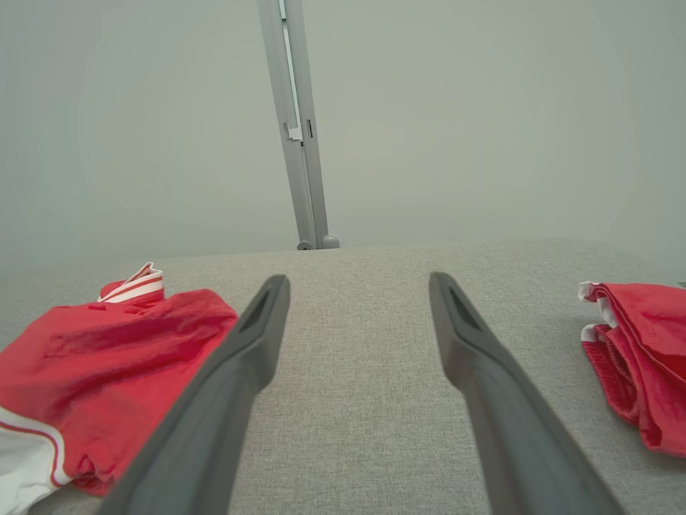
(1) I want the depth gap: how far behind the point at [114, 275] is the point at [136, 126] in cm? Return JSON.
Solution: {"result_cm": 22.5}
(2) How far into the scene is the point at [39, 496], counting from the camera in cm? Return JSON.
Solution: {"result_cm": 21.2}
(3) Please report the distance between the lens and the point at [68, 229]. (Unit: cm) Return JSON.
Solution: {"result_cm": 83.9}
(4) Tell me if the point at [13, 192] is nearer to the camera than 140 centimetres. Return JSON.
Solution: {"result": true}
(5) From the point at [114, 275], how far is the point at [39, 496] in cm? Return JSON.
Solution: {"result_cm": 32.9}
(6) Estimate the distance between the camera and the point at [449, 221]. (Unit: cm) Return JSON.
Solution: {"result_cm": 78.6}
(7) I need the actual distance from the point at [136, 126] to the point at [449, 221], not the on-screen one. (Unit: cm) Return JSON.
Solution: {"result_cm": 68.9}
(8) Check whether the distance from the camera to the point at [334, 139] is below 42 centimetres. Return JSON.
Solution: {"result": false}
